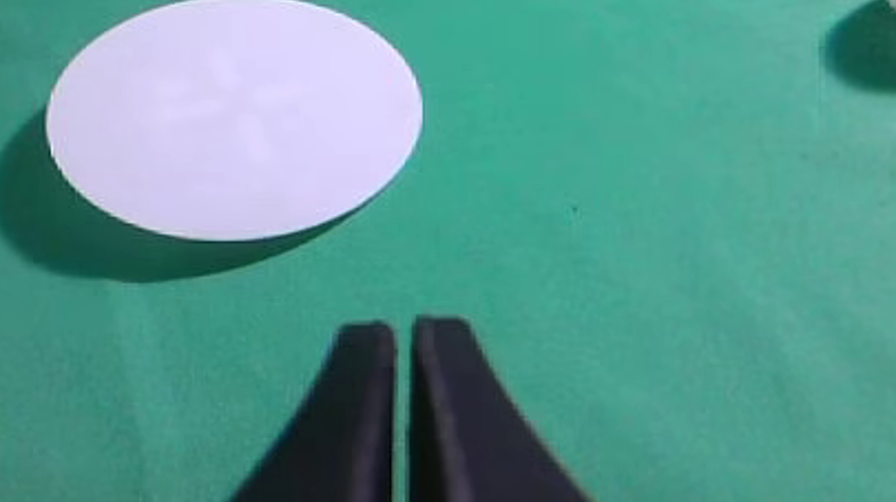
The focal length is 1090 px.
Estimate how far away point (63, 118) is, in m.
0.34
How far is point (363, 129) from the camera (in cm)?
34.3
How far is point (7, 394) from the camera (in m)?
0.28
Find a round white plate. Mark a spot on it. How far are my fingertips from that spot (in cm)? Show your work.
Where the fingertips would meet: at (407, 404), depth ≈ 12.0 cm
Round white plate: at (226, 120), depth ≈ 34.6 cm
Forward = object depth - fingertip depth = 34.6 - 12.0 = 22.6 cm
Right of the fingertips ≈ -5.3 cm
Down from the fingertips ≈ -3.1 cm
Straight-line distance = √(forward² + right² + down²) = √(22.6² + (-5.3)² + (-3.1)²) = 23.4 cm
